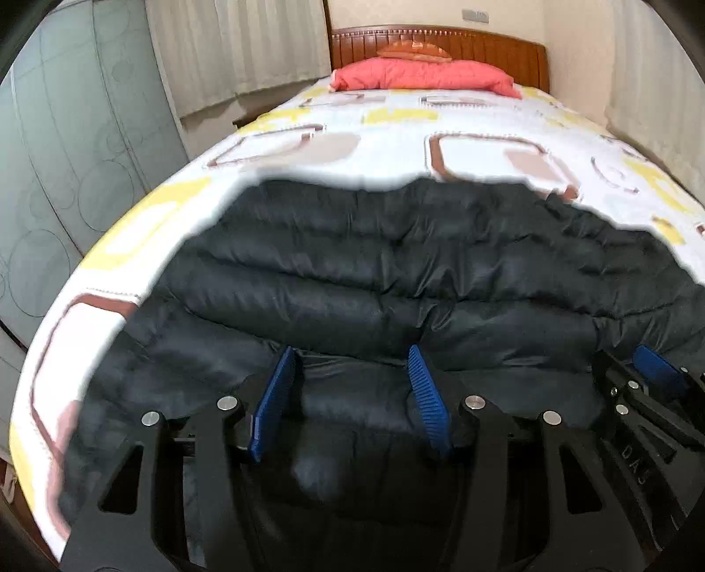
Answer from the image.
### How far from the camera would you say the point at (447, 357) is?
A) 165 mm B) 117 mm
B) 117 mm

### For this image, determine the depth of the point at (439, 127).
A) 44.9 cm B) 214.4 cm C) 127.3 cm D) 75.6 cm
A) 44.9 cm

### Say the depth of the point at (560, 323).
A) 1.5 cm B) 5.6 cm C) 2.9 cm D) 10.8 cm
D) 10.8 cm

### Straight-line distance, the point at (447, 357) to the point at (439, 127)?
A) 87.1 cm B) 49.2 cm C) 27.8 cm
B) 49.2 cm

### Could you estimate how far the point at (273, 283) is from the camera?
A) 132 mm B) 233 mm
A) 132 mm

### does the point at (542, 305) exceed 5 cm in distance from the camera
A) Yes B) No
A) Yes

